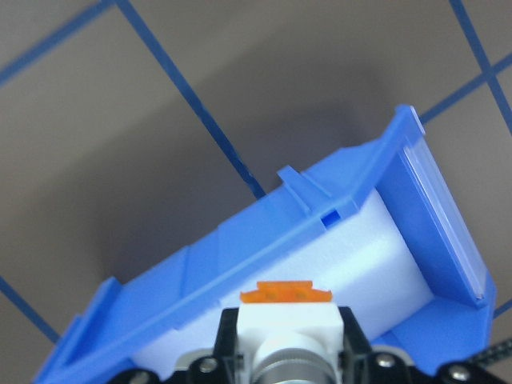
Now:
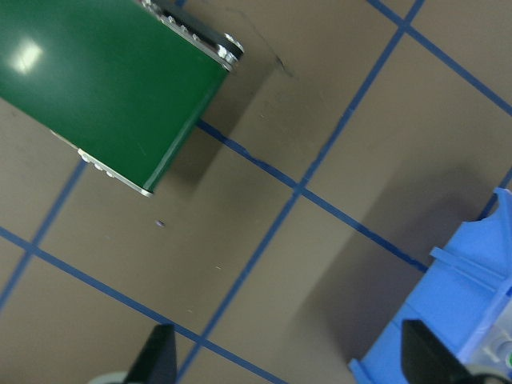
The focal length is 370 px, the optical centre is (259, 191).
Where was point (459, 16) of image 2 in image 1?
out of view
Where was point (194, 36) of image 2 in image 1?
out of view
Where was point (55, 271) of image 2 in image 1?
out of view
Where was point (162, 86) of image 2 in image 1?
out of view
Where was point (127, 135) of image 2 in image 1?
out of view
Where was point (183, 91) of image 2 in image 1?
out of view
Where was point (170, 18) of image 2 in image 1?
out of view
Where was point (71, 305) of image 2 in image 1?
out of view
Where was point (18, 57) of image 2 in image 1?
out of view
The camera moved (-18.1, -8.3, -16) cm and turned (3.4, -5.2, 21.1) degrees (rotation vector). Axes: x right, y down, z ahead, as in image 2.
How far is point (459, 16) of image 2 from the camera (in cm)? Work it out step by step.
In image 1: out of view, so can't triangulate
Estimated depth ≈ 46.1 cm
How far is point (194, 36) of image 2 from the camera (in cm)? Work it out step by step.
In image 1: out of view, so can't triangulate
Estimated depth ≈ 37.2 cm
